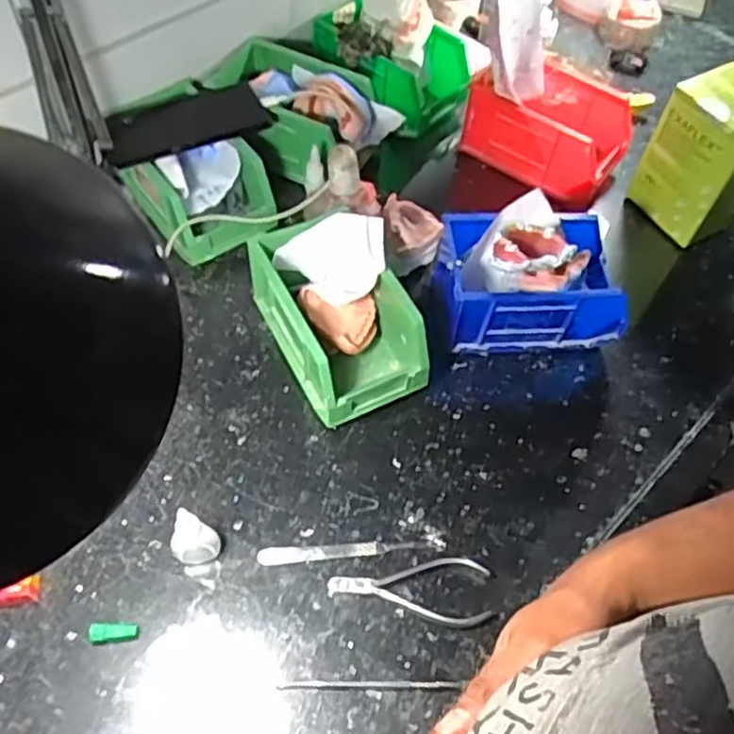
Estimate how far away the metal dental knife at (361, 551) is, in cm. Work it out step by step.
Opposite edges: (256, 557), (441, 542)
Physical span across the line of sight ~ 15.0 cm
Span in the image = sqrt((441 - 256)**2 + (557 - 542)**2) = 186 px
Focal length ~ 710 px
Distance = focal length * physical span / span in the image = 710 * 15.0 / 186 = 57.3 cm
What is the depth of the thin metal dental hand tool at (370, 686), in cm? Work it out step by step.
Opposite edges: (277, 686), (464, 684)
Physical span across the line of sight ~ 13.5 cm
Span in the image = sqrt((464 - 277)**2 + (686 - 684)**2) = 187 px
Distance = focal length * physical span / span in the image = 710 * 13.5 / 187 = 51.3 cm
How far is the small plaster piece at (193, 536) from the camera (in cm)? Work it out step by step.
Opposite edges: (185, 508), (185, 565)
Physical span across the line of sight ~ 4.3 cm
Span in the image = 565 - 508 = 57 px
Distance = focal length * physical span / span in the image = 710 * 4.3 / 57 = 53.6 cm
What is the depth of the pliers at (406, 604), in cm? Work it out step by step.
Opposite edges: (332, 577), (489, 577)
Physical span across the line of sight ~ 12.2 cm
Span in the image = 489 - 332 = 157 px
Distance = focal length * physical span / span in the image = 710 * 12.2 / 157 = 55.2 cm
